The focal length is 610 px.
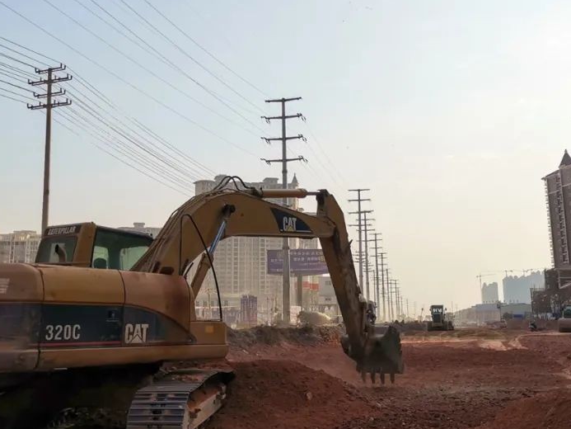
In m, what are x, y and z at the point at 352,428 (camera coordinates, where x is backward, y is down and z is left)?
(-9.23, 3.16, -0.99)

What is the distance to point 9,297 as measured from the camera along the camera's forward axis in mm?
6676

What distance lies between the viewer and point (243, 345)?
29477 mm

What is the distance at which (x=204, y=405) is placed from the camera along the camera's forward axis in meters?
8.41

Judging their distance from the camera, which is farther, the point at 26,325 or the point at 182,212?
the point at 182,212

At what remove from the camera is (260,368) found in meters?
11.1

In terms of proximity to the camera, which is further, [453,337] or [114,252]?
[453,337]

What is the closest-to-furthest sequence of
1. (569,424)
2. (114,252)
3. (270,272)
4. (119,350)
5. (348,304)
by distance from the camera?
(569,424) → (119,350) → (114,252) → (348,304) → (270,272)

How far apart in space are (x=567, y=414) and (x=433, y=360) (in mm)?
17566

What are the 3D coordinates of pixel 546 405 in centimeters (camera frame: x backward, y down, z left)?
(-700, 217, -298)

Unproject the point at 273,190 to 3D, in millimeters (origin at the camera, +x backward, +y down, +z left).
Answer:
(-11084, -426, 204)

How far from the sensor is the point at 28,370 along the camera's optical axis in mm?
6680

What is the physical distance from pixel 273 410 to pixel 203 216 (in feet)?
10.7

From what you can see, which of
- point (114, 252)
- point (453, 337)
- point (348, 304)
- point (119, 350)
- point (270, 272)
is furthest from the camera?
point (270, 272)

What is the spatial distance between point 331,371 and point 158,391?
14349 millimetres

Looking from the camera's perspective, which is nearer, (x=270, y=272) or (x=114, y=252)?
(x=114, y=252)

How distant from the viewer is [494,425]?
726 centimetres

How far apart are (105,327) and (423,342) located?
3474 cm

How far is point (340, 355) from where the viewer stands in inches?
1125

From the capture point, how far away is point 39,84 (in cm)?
3241

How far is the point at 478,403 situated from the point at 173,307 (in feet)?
22.7

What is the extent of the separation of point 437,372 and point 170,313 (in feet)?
44.7

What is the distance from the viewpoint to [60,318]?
22.5 ft
